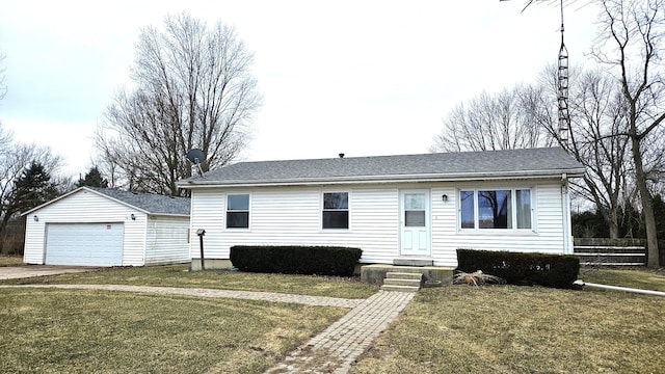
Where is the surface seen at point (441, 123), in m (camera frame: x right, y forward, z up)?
(8.62, 31.80, 5.07)

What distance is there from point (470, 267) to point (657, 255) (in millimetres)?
12275

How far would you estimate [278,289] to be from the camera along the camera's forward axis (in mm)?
9633

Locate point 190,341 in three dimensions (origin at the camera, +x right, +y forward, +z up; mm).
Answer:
(-1848, 5219, -2010)

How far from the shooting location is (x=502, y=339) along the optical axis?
217 inches

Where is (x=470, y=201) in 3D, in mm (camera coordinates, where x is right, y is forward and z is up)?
(3980, 11578, -405)

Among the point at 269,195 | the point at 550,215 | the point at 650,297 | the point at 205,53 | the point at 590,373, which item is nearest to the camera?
the point at 590,373

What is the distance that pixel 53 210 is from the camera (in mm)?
18656

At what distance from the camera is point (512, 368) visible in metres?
4.39

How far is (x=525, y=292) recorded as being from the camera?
8898 mm

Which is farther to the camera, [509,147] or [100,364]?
[509,147]

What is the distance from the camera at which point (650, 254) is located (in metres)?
17.3

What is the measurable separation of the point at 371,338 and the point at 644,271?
607 inches

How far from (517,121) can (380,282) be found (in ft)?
74.1

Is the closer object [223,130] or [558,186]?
[558,186]

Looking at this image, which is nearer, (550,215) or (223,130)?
(550,215)

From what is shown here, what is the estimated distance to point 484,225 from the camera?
11.3m

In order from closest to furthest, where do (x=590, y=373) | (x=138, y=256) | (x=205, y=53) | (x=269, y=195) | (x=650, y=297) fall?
(x=590, y=373) < (x=650, y=297) < (x=269, y=195) < (x=138, y=256) < (x=205, y=53)

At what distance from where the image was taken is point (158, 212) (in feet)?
57.7

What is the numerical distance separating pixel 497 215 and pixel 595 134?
17.0 m

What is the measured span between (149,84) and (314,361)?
26493mm

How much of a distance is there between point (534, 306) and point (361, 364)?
15.0ft

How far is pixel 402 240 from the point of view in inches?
474
